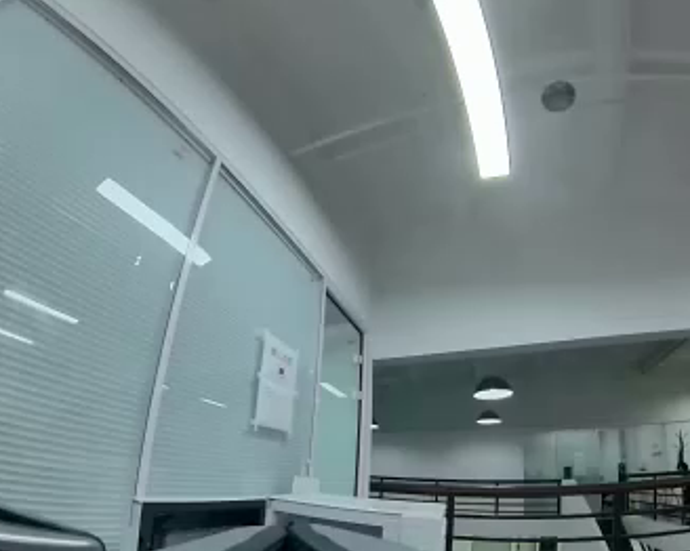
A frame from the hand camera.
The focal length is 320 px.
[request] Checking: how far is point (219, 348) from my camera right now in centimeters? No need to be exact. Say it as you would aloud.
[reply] One hundred eighteen centimetres.
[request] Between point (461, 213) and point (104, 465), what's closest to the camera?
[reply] Point (104, 465).
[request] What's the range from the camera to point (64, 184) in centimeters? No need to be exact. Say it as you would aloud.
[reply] Seventy-six centimetres.
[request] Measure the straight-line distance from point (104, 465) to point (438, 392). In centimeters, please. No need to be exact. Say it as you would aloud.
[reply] Five hundred twenty-two centimetres.
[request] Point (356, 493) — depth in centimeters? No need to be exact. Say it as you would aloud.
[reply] Two hundred fifteen centimetres.
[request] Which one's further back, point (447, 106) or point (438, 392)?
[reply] Point (438, 392).
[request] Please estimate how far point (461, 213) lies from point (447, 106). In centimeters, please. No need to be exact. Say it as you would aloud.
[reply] One hundred sixteen centimetres.
